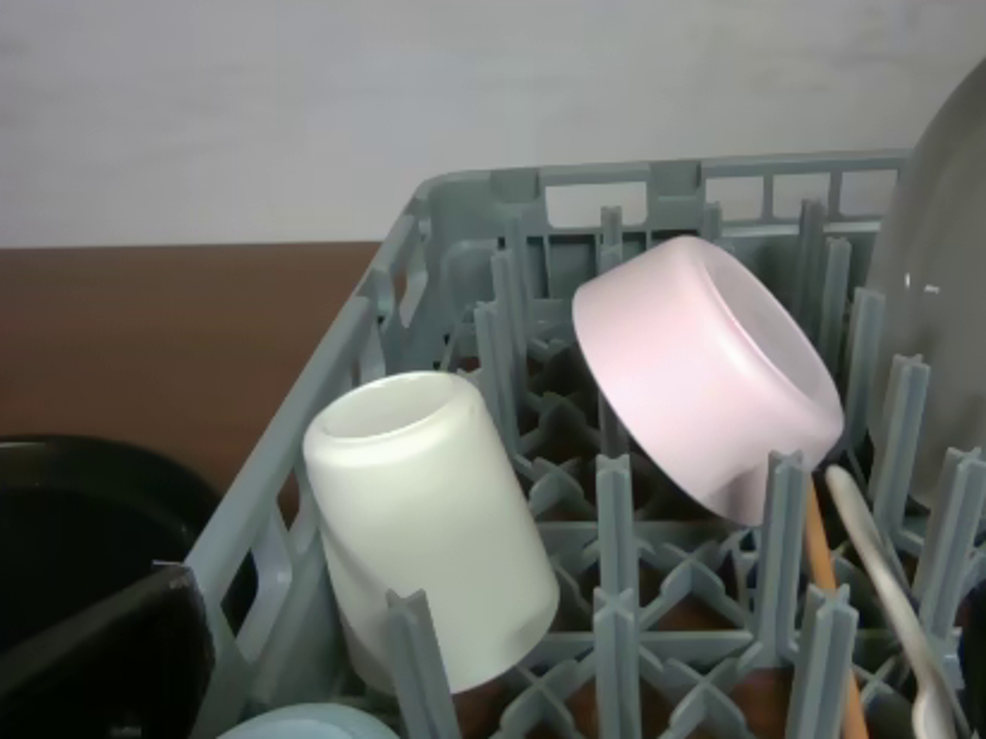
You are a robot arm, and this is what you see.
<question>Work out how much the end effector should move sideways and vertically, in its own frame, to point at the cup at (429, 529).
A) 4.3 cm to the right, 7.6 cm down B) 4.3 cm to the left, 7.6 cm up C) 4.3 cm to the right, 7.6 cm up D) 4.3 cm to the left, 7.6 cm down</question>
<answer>D</answer>
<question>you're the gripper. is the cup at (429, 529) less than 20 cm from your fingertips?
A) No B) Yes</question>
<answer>B</answer>
